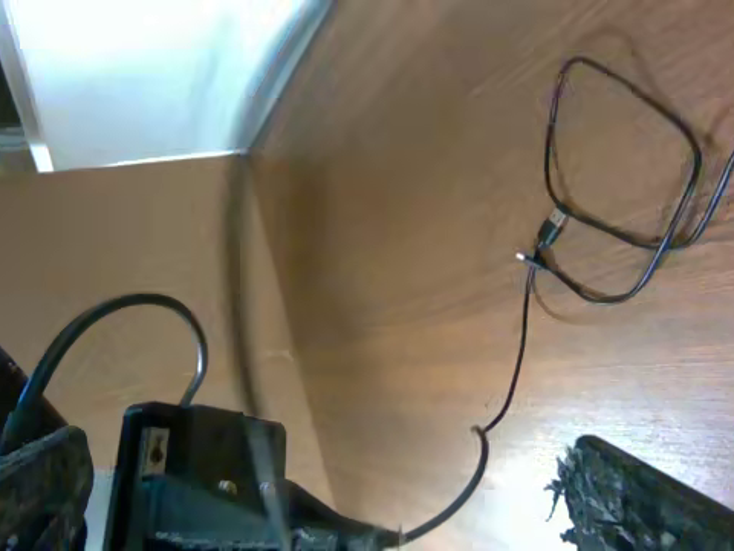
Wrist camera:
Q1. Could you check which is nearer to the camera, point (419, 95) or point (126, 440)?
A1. point (126, 440)

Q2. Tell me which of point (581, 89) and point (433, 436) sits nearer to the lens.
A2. point (581, 89)

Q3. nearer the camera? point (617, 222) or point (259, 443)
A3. point (259, 443)

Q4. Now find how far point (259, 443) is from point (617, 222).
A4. 0.292 metres

